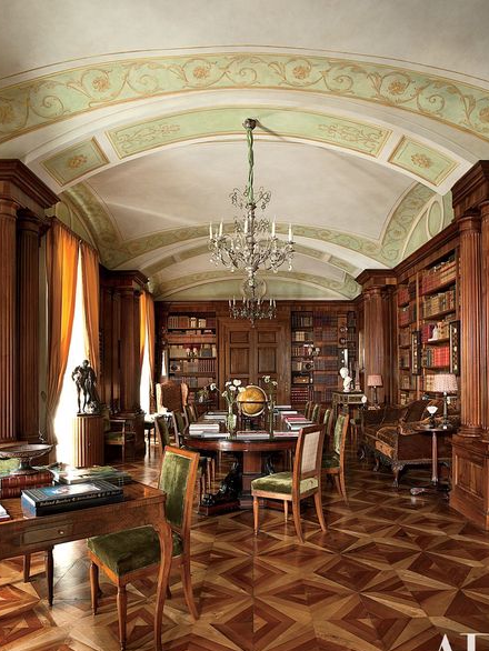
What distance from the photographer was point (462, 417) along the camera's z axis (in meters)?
5.31

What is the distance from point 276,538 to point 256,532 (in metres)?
0.19

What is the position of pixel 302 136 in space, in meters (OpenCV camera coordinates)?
(0.59, -1.93, 5.50)

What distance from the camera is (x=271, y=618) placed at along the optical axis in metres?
3.00

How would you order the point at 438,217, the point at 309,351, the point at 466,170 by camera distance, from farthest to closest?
the point at 309,351
the point at 438,217
the point at 466,170

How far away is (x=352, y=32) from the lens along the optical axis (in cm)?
385

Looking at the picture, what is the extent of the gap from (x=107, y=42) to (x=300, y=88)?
1590mm

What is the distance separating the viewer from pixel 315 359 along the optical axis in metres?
13.5

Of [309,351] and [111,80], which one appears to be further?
[309,351]

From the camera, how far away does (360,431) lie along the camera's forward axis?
8.80m

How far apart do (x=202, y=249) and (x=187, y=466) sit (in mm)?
7996

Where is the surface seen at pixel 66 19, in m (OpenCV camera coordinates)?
(-1.20, -2.07, 3.67)

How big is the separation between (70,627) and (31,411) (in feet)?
8.56

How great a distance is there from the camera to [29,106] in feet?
15.0

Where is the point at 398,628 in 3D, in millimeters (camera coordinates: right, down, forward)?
(829, 1632, 2868)

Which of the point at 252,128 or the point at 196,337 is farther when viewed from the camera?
the point at 196,337

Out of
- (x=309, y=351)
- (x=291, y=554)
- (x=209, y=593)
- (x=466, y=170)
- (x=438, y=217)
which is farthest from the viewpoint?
(x=309, y=351)

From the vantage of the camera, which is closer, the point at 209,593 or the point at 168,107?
the point at 209,593

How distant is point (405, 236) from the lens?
28.5 ft

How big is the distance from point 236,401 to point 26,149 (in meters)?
3.11

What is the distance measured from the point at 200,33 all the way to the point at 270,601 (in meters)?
3.84

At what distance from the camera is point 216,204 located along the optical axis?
817cm

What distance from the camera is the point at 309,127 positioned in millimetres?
5330
